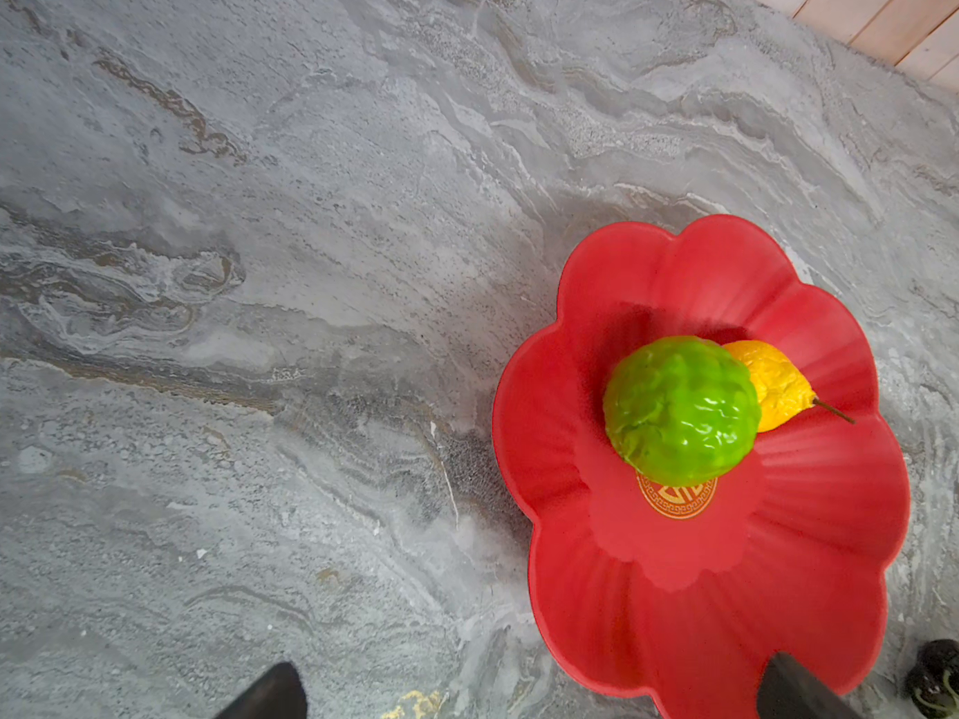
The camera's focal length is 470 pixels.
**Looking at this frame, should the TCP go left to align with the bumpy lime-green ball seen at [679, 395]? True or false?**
False

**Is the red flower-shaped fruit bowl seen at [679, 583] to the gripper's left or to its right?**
Right

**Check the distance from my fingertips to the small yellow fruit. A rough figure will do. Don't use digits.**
Twenty-two centimetres

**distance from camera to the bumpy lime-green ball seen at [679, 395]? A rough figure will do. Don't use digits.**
Twenty-one centimetres

